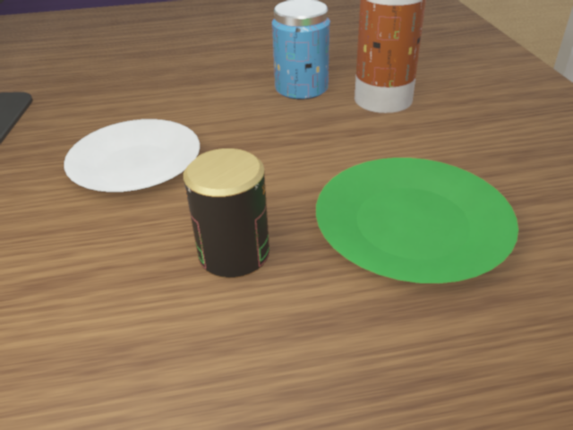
estimated depth of the can at column 228, row 211 (meters) ... 0.465
the jar at column 301, row 48 depth beyond the plate at column 416, row 220 (meters) ... 0.181
the point at column 26, row 124 camera range (meters) ... 0.779
measured depth of the point at column 169, row 191 (meters) ... 0.640
